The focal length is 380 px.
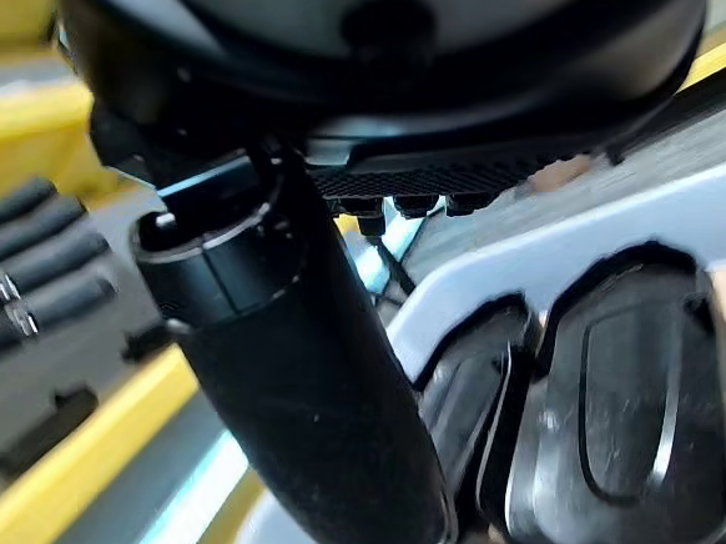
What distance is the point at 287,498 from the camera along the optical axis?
0.074 metres

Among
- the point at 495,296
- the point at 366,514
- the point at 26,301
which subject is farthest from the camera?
the point at 495,296

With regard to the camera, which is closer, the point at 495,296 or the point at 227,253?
the point at 227,253

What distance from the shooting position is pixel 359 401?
0.068 meters

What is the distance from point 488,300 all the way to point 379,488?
376mm

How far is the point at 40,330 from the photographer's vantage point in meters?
0.190

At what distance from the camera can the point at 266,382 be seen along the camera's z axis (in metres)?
0.063

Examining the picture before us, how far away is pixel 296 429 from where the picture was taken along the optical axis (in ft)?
0.220

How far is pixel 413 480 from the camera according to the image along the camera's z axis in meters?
0.081

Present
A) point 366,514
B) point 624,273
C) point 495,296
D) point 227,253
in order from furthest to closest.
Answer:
1. point 495,296
2. point 624,273
3. point 366,514
4. point 227,253

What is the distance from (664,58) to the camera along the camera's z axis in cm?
5.5

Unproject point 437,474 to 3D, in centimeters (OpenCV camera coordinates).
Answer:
(1.8, 4.9, 8.9)

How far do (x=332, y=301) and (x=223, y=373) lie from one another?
0.070 feet

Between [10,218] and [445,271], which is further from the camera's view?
[445,271]

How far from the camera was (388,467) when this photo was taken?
0.076 meters

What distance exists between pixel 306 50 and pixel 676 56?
0.056m

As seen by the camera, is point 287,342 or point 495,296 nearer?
point 287,342

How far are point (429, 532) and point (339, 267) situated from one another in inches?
2.66

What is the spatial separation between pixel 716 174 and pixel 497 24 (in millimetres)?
352

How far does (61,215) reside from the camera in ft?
0.705

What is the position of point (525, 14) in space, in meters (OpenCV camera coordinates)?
(0.020, -0.031, 0.047)

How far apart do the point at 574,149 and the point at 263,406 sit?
70 mm

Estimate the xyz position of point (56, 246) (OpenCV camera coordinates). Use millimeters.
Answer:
(-165, -13, 210)
